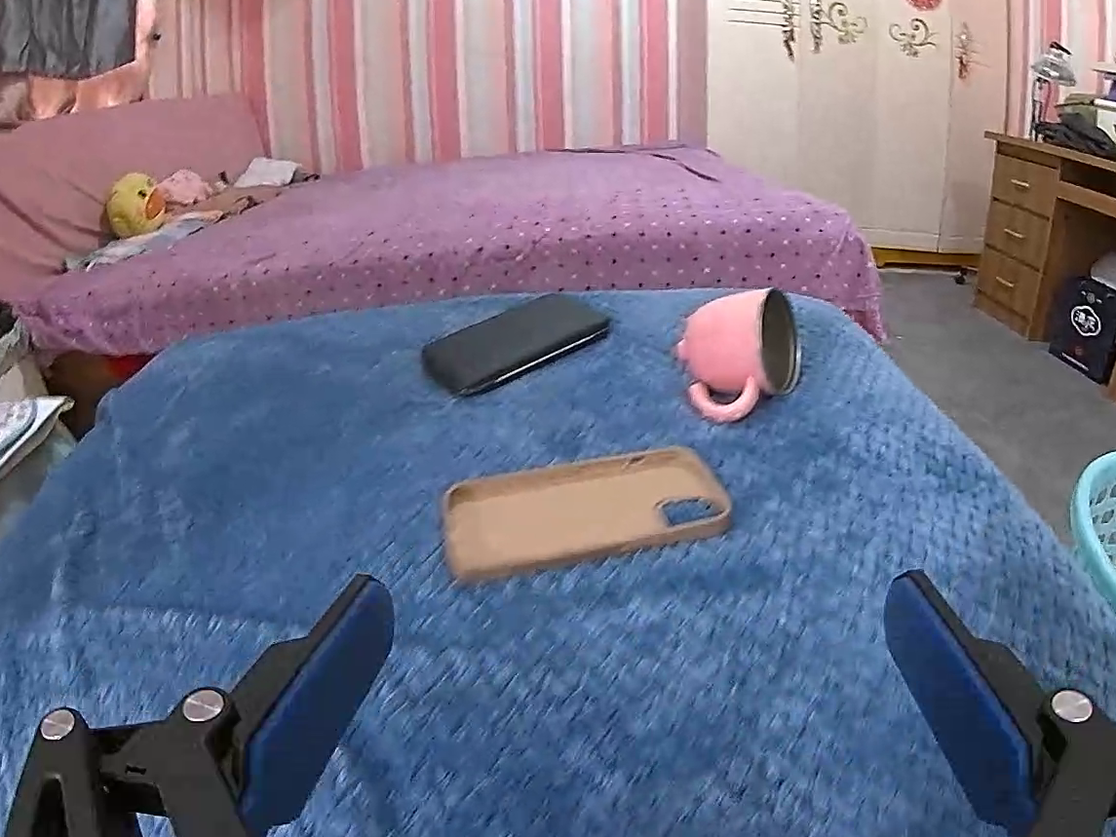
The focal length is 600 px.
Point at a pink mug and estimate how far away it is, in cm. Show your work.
Position in the image: (735, 349)
Edges: (722, 296), (757, 403)
Span in the image = √((757 - 722)² + (403 - 296)²) = 113 px
True span ≈ 8.0 cm
Depth = focal length · true span / span in the image = 600 · 8.0 / 113 = 42.5 cm
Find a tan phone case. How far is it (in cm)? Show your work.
Position in the image: (557, 515)
Edges: (444, 535), (723, 488)
Span in the image = √((723 - 444)² + (535 - 488)²) = 283 px
True span ≈ 15.3 cm
Depth = focal length · true span / span in the image = 600 · 15.3 / 283 = 32.4 cm
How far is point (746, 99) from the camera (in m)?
2.230
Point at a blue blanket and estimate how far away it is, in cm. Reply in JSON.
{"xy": [654, 801], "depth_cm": 18.1}
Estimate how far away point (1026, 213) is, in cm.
181.1
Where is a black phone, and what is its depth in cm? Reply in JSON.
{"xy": [481, 358], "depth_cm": 46.2}
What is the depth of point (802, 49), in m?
2.141
